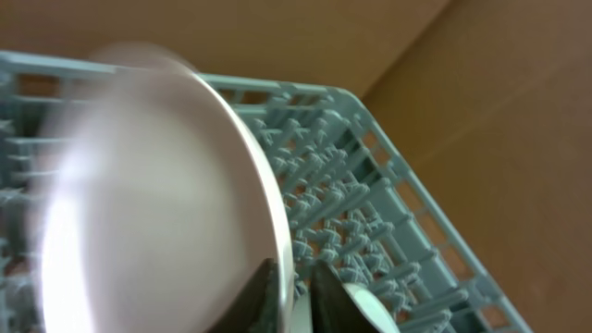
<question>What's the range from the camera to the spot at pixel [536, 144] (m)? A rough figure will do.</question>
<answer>It's 0.46 meters away.</answer>
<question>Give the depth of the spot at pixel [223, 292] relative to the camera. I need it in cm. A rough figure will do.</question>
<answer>I'd estimate 12 centimeters.</answer>
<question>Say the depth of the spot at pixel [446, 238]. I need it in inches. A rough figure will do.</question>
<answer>I'd say 16 inches.</answer>
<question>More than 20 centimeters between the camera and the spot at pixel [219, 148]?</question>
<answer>no</answer>
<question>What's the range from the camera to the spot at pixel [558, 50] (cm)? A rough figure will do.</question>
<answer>Roughly 43 centimeters from the viewpoint.</answer>
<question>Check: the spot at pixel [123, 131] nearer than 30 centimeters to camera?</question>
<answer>yes</answer>
